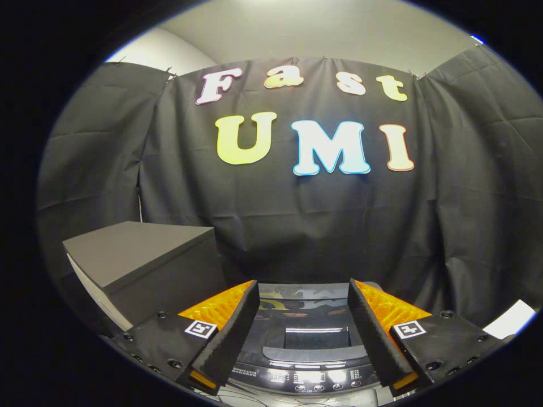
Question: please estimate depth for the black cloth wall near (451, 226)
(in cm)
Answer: 54.9 cm

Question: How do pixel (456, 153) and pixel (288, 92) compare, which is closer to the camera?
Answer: Pixel (456, 153)

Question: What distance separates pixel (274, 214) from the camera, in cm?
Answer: 84.8 cm

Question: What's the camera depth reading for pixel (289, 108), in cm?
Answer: 84.9 cm

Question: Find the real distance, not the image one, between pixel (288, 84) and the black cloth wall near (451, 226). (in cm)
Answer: 121.8 cm

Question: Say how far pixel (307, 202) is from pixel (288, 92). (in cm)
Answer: 70.9 cm

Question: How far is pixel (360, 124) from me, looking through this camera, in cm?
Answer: 76.0 cm

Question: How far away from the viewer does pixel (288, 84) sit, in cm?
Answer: 85.0 cm

